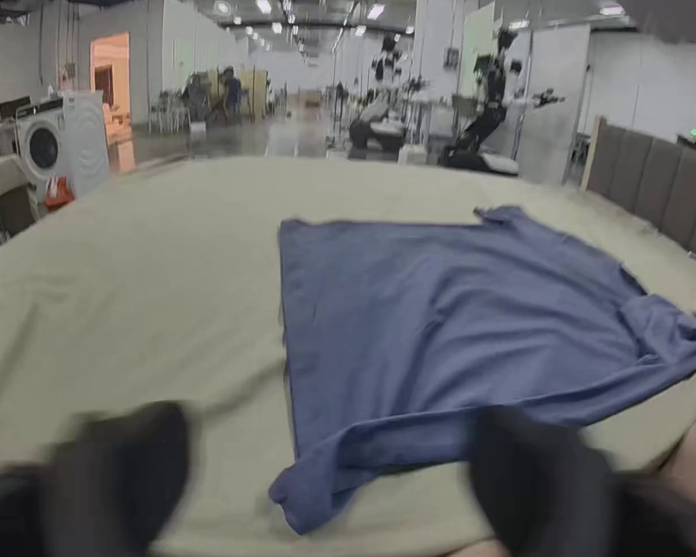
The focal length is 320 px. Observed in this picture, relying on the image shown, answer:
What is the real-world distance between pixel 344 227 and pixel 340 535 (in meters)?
0.472

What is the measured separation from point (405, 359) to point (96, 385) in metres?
0.288

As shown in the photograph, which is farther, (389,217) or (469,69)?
(469,69)

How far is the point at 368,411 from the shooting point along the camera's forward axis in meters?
0.247

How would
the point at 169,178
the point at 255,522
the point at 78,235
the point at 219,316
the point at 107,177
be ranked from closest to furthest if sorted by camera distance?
the point at 255,522, the point at 219,316, the point at 78,235, the point at 169,178, the point at 107,177

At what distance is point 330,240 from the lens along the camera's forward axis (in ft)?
1.689

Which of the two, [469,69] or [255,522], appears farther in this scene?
[469,69]

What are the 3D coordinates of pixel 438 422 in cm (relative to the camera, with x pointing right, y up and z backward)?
(7.1, -11.3, -23.3)

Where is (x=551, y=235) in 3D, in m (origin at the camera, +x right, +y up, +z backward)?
(0.463, 0.091, -0.642)

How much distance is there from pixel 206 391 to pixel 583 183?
1.771m

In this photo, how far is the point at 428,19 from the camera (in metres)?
4.777

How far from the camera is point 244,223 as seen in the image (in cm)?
55.6

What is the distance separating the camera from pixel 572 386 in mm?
271

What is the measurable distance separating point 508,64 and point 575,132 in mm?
929

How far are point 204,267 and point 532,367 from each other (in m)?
0.418

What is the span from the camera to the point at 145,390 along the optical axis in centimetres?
23.0

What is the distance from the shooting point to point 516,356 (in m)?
0.310

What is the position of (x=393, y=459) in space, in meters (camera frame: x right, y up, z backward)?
(0.034, -0.131, -0.211)

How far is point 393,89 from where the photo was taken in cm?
367.4

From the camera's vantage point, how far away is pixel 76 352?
24.4 cm

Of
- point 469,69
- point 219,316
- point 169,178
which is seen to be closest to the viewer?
point 219,316

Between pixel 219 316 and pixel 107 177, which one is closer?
pixel 219 316

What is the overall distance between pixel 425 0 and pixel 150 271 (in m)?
6.961
